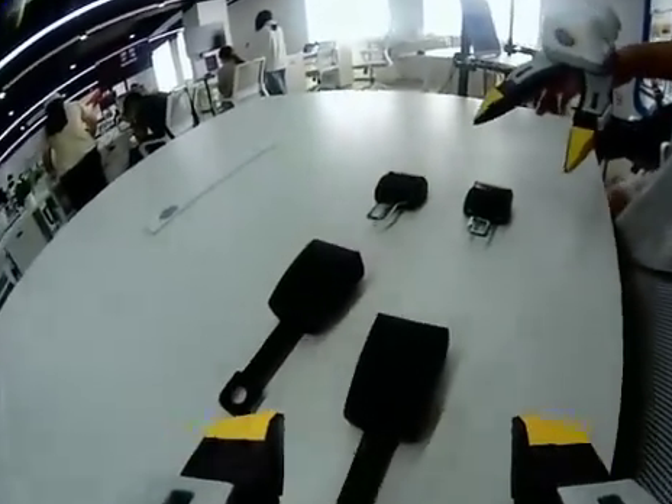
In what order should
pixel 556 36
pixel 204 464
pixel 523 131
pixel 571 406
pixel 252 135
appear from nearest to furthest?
pixel 204 464 → pixel 571 406 → pixel 556 36 → pixel 523 131 → pixel 252 135

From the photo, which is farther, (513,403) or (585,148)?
(585,148)

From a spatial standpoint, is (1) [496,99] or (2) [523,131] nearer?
(1) [496,99]

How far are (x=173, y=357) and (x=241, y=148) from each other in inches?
17.17

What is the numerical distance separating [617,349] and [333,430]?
0.744ft

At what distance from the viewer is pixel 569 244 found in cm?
24.5

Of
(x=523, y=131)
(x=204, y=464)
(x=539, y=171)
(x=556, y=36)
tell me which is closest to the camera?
(x=204, y=464)

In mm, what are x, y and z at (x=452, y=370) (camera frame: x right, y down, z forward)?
(77, 81, 186)

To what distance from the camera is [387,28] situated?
11.003 ft

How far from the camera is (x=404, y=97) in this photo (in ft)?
2.154

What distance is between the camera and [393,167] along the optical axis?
1.303 feet

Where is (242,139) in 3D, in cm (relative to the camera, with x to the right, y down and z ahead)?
(-20.2, -23.3, 59.3)

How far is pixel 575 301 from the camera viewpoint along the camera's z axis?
0.198m

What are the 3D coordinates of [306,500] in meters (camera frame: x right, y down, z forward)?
(-0.026, 0.147, 0.139)

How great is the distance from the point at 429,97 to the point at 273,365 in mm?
673

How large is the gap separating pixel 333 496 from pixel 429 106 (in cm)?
67.3

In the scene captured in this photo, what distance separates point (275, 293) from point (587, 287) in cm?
27.1

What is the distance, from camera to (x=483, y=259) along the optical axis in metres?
0.252

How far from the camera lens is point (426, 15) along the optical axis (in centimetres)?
301.7

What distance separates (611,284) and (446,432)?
0.211 m

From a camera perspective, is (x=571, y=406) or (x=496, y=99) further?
(x=496, y=99)

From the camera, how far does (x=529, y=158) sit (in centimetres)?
37.9

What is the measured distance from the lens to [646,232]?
0.654 feet
